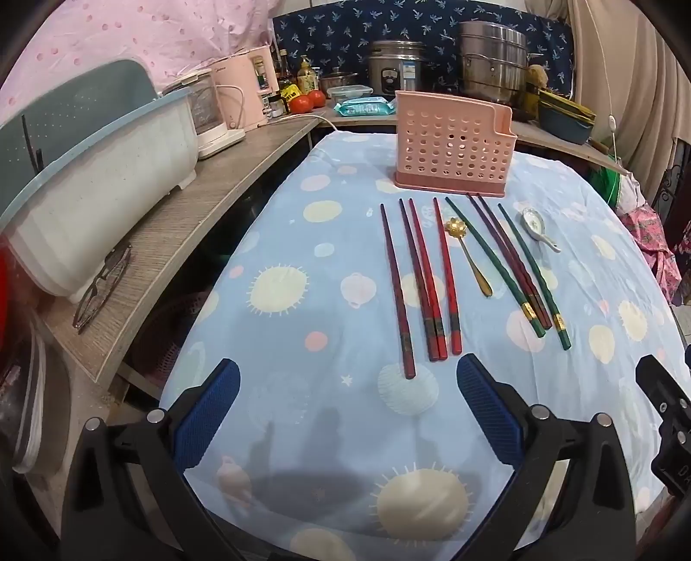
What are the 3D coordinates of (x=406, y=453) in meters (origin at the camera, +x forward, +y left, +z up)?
(0.157, -0.043, -0.124)

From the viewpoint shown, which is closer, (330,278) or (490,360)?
(490,360)

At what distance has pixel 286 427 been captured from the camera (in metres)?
0.179

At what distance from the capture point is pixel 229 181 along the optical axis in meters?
0.379

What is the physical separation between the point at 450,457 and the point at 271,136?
66.0 centimetres

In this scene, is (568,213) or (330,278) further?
(568,213)

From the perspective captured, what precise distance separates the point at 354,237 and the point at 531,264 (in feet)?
0.724

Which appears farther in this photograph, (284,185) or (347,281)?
(284,185)

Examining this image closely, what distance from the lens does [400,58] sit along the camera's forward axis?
2.284 feet

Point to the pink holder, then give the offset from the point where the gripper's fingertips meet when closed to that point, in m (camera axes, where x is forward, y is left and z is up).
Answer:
[454, 147], offset (0.192, -0.153, 0.224)

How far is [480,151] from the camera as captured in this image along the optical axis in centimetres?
31.9

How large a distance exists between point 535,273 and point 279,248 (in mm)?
308

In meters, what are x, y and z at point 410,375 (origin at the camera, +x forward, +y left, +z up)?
(0.198, -0.051, -0.076)

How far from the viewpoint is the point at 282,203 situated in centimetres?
38.7

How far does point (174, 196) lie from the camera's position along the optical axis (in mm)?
386

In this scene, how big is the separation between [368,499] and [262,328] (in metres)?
0.177

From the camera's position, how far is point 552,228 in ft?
0.983

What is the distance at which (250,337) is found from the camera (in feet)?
0.773
